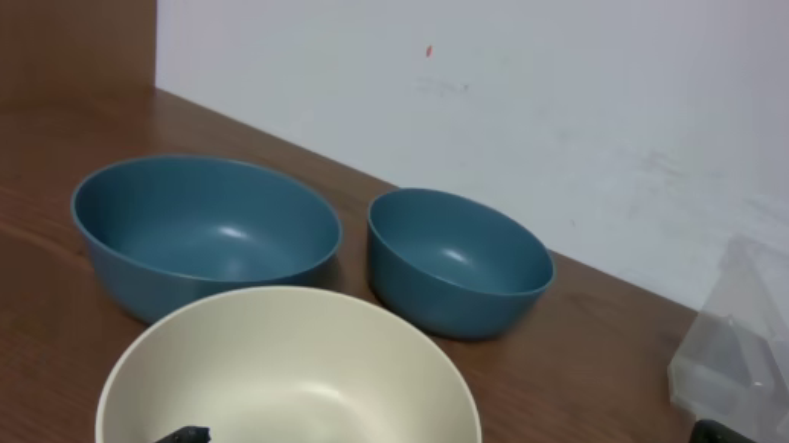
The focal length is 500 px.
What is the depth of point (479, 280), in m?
0.482
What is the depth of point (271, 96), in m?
0.619
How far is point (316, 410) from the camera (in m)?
0.293
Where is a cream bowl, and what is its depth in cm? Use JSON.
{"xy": [291, 398], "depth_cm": 29.4}
